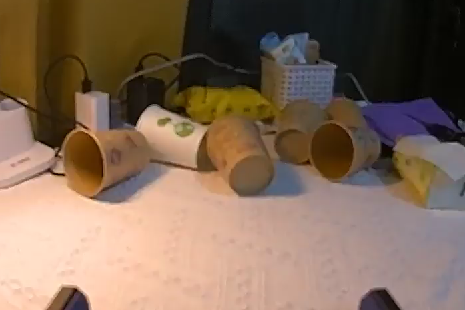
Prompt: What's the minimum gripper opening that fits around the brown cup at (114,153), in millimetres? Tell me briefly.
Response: Probably around 61 mm.

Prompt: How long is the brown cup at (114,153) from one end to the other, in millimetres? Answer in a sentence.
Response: It's about 96 mm long.

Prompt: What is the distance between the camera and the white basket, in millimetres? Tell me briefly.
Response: Close to 604 mm.

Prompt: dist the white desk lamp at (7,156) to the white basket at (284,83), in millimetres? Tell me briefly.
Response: Roughly 409 mm in a straight line.

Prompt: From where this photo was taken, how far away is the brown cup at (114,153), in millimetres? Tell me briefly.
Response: 413 mm from the camera.

